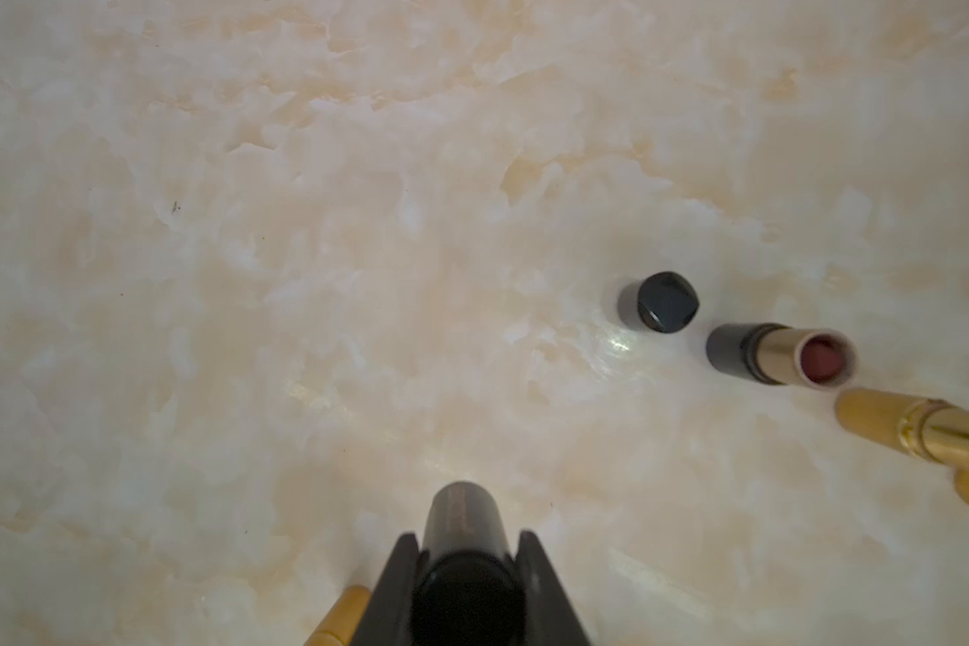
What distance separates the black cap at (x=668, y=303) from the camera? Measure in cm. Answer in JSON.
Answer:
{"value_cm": 15.6}
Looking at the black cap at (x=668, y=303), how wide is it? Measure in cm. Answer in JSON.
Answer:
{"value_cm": 2.1}
